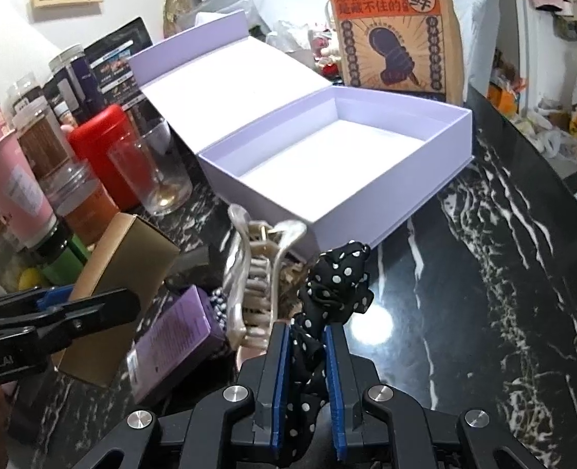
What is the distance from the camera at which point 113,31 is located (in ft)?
1.322

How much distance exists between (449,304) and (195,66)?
1.621 feet

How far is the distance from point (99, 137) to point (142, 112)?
0.406ft

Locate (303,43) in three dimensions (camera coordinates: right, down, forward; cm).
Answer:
(2.4, -37.6, 54.3)

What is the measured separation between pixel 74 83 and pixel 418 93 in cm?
47.1

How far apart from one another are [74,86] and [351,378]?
48.4 cm

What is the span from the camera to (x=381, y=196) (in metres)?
0.231

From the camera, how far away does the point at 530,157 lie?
10.96 inches

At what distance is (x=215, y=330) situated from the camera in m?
0.192

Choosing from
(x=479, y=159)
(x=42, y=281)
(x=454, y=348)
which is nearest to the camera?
(x=454, y=348)

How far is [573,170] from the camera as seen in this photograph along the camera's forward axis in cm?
118.0

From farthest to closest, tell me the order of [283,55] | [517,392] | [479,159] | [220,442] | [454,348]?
[283,55]
[479,159]
[454,348]
[517,392]
[220,442]

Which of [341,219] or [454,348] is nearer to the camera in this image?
[454,348]

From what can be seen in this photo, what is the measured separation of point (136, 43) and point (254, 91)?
0.248m

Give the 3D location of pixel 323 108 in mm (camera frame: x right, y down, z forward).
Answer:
(49, -182, 430)

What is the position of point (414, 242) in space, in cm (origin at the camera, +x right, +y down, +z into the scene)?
(10.2, 0.6, 24.1)

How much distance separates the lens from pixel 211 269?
0.235 m

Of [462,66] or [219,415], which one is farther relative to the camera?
[462,66]

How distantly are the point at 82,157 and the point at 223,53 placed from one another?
284 millimetres

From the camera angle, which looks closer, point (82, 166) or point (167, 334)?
point (167, 334)

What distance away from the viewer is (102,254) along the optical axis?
0.160 meters

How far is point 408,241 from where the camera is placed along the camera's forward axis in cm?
24.4

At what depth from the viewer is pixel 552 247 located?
190 mm
